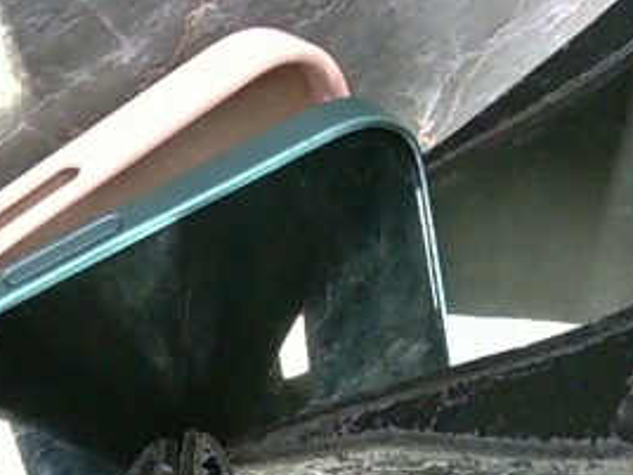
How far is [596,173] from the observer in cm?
14.0

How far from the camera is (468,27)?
0.178 metres

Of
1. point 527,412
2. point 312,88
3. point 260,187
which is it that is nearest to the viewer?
point 527,412

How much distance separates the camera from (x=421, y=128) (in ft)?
0.596

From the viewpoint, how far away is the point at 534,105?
13.5 cm

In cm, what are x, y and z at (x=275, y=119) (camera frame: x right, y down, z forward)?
(-0.7, -1.8, 14.5)

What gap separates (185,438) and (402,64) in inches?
3.03

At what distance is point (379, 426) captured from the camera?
0.119 metres

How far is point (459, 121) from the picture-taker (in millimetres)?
187

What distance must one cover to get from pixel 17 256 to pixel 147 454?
0.114ft

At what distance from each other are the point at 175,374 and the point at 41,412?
0.021 metres

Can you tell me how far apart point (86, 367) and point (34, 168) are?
31 millimetres

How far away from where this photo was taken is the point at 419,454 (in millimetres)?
113

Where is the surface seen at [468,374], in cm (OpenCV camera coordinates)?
(1.8, 1.7, 11.4)

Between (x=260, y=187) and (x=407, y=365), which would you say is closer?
(x=260, y=187)

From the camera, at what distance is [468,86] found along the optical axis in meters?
0.184

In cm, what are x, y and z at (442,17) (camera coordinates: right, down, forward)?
(2.1, -3.8, 17.3)

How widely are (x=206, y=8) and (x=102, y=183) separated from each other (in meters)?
0.032

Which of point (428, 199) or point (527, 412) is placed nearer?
point (527, 412)

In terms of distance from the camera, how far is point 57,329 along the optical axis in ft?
0.396

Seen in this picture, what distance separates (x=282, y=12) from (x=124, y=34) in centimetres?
2.8

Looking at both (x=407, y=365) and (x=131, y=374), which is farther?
(x=407, y=365)

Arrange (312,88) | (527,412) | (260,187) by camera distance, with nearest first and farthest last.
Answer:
(527,412), (260,187), (312,88)
